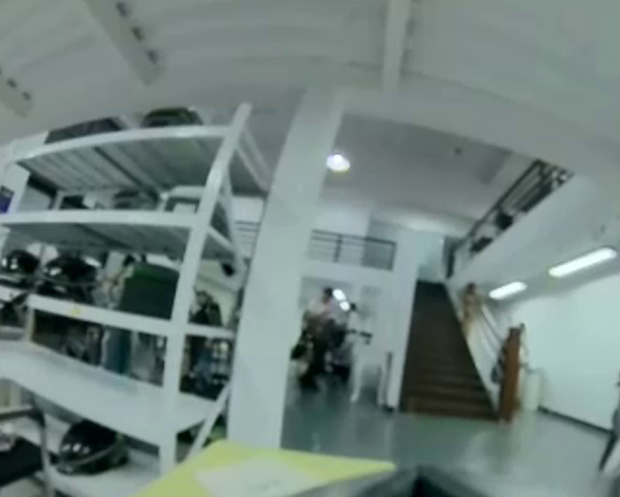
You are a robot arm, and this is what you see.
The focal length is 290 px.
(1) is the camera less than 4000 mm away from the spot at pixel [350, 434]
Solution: Yes
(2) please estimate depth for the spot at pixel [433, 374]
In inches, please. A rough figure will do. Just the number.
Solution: 141
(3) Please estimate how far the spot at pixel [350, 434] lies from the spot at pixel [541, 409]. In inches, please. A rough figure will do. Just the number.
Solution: 141
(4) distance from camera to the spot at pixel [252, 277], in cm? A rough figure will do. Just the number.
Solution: 159
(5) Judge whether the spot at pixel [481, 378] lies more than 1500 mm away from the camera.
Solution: Yes
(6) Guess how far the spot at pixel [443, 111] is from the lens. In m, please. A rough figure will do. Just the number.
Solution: 1.80
